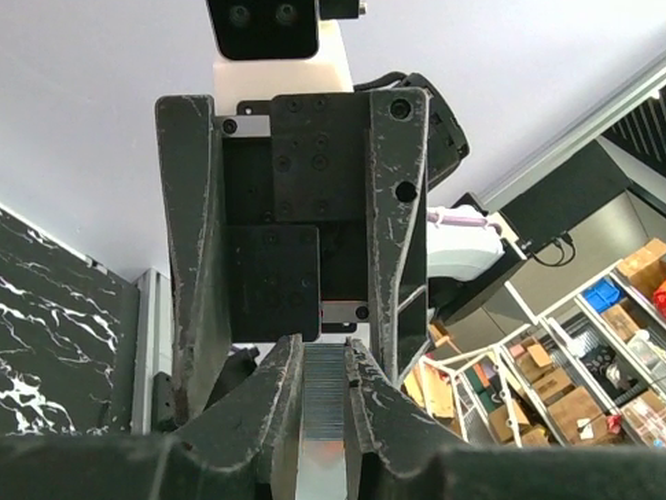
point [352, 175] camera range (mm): 213
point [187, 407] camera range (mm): 146
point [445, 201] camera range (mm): 871
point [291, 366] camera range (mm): 123
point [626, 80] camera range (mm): 828
